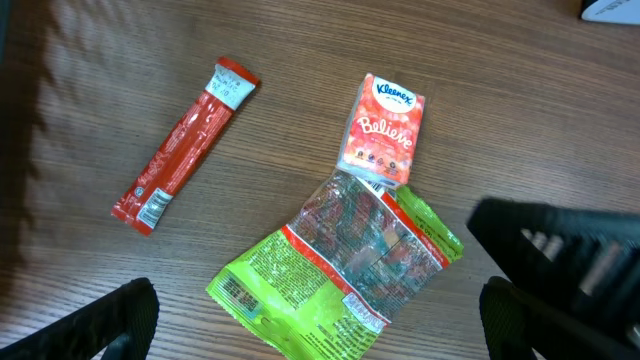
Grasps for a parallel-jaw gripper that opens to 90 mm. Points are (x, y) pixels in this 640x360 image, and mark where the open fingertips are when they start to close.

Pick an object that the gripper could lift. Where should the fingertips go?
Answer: [[158, 126], [215, 166]]

